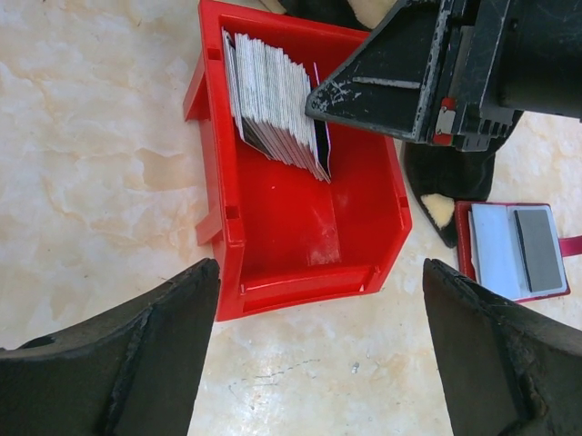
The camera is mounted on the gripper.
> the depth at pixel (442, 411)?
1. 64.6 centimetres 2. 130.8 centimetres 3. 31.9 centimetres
3
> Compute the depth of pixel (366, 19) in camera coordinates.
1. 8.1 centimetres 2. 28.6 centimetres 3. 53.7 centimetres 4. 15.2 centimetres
2
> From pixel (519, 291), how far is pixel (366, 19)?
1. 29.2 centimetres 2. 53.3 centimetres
1
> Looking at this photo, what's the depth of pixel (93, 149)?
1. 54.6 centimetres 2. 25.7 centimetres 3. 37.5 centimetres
2
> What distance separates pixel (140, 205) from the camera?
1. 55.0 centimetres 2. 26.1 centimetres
2
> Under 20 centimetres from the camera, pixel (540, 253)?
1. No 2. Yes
1
